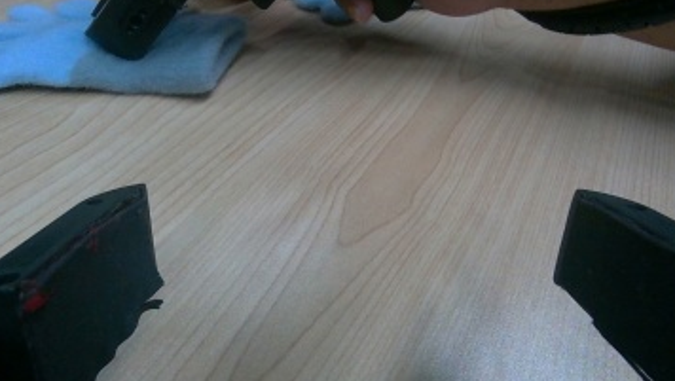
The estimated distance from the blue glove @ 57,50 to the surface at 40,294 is 6.9 inches.
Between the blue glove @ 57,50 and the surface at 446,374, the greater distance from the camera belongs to the blue glove @ 57,50.
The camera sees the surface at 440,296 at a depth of 5.3 inches.
